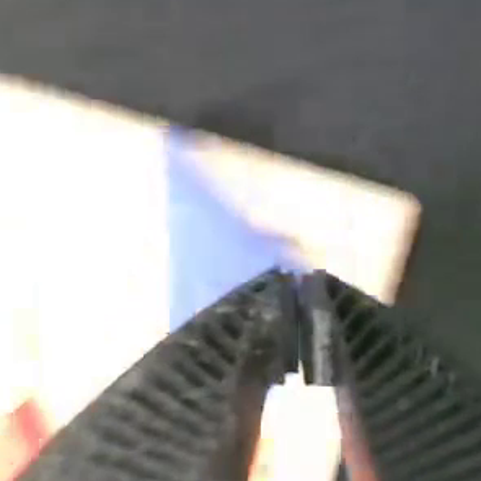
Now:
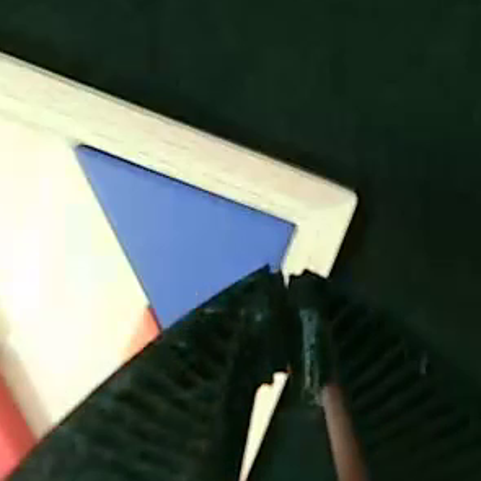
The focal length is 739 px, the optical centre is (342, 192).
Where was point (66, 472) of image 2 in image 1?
on the gripper
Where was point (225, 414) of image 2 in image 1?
on the gripper
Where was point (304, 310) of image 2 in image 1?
on the gripper
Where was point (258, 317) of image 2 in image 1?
on the gripper
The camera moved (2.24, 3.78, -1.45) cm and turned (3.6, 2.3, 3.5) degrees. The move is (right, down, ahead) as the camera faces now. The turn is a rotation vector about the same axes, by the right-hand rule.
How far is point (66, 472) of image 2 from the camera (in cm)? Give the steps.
Same point in image 1: it moves with the camera, so can't triangulate
Estimated depth ≈ 8.5 cm
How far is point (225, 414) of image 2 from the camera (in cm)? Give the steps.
Same point in image 1: it moves with the camera, so can't triangulate
Estimated depth ≈ 9.6 cm
